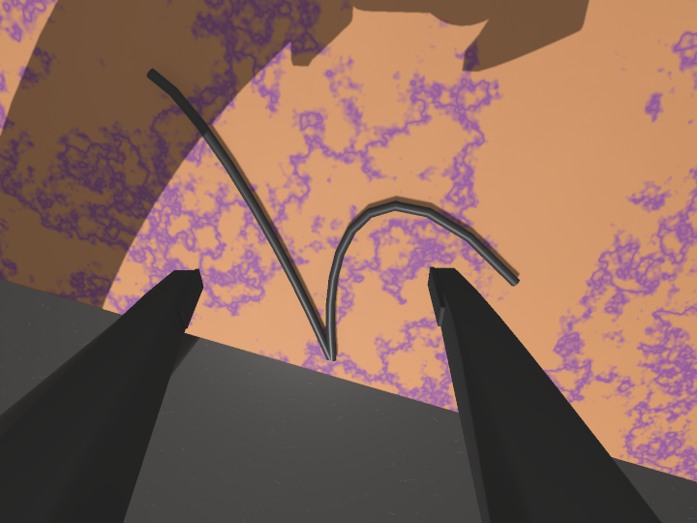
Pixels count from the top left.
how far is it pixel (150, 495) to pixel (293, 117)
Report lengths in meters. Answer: roughly 1.423 m
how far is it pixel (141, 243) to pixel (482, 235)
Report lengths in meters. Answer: roughly 0.214 m
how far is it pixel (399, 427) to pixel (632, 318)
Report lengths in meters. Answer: roughly 0.998 m
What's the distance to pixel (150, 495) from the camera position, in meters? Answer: roughly 1.300 m
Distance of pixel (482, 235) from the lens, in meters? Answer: roughly 0.266 m
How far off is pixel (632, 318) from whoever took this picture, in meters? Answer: roughly 0.279 m
